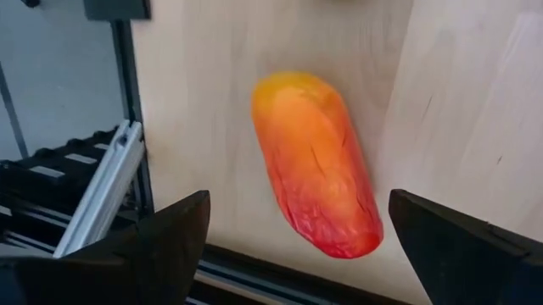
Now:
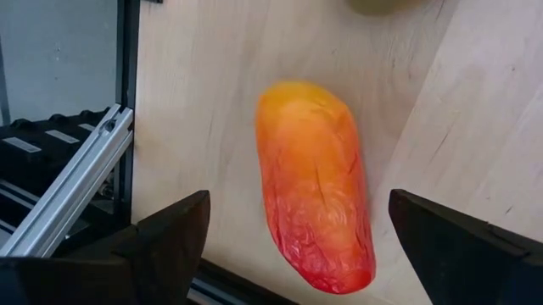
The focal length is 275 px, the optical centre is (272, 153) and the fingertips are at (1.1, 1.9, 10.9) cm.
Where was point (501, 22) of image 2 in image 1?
out of view
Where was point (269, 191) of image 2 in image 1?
[274, 175]
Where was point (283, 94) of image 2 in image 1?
[273, 86]
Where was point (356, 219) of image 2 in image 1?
[356, 187]
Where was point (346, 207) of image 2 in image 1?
[345, 177]
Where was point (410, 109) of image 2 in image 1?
[393, 79]
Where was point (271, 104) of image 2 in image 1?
[263, 97]
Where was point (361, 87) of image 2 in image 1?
[344, 67]
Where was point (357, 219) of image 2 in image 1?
[356, 186]
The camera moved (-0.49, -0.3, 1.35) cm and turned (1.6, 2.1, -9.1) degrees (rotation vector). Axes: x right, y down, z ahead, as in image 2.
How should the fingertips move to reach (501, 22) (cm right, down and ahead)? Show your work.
Same point in image 1: out of view, so can't triangulate
Estimated depth ≈ 12.2 cm
Right of the camera ≈ 10.3 cm
Down from the camera ≈ -5.9 cm
From the fingertips = (right, down, depth) − fingertips = (10.3, -5.9, 12.2) − (1.1, 1.9, 10.9) = (9.2, -7.8, 1.3) cm
Between the fingers? no
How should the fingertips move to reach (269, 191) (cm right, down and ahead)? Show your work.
Same point in image 1: (274, 175)
Lens distortion: small
Corrected for the turn = (274, 175) rotated by (-1.6, -2.1, 9.1) degrees = (260, 182)
Disparity in x = 260 − 269 = -9 px, too small to triangulate
Estimated depth ≈ 13.5 cm
Right of the camera = (x − centre x) × depth ÷ focal length = (269 − 272) × 13.5 ÷ 275 = -0.1 cm
Down from the camera = (y − centre y) × depth ÷ focal length = (191 − 153) × 13.5 ÷ 275 = 1.9 cm
From the fingertips = (right, down, depth) − fingertips = (-0.1, 1.9, 13.5) − (1.1, 1.9, 10.9) = (-1.2, 0.0, 2.6) cm
Between the fingers? no
